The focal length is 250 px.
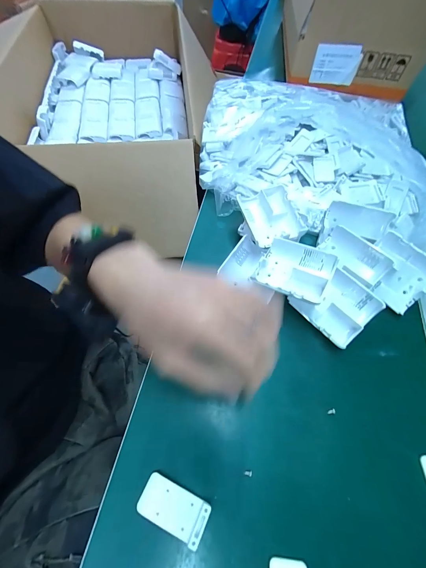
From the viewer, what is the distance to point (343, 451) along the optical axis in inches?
9.14

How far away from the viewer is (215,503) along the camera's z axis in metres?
0.217

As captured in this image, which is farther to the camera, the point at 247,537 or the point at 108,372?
the point at 108,372

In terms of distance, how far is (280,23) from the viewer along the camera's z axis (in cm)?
80.4

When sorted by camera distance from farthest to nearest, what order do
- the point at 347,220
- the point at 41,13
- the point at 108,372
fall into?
1. the point at 41,13
2. the point at 108,372
3. the point at 347,220

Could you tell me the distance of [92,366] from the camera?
0.355 m

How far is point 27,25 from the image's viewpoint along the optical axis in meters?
0.704

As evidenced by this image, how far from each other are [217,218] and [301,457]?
0.979ft

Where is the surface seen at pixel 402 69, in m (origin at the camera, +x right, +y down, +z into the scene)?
(0.376, -0.426, 0.502)

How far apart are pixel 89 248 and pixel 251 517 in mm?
263

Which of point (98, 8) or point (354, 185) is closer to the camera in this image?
point (354, 185)

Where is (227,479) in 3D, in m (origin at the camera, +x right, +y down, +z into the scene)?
(0.013, 0.175, 0.227)

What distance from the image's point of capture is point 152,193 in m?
0.405

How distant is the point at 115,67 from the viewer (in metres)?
0.733

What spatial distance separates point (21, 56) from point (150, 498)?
1097 mm

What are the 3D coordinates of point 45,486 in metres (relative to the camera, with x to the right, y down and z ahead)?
(-0.190, 0.230, 0.288)

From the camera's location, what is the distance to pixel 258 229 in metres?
0.341

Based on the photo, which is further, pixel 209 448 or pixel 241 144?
pixel 241 144

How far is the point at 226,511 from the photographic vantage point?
214 millimetres

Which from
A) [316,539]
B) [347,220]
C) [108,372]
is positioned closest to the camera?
[316,539]

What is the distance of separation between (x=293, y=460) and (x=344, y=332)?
0.134 meters

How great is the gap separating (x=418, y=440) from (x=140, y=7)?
1114 mm

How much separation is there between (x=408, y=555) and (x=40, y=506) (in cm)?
35.0
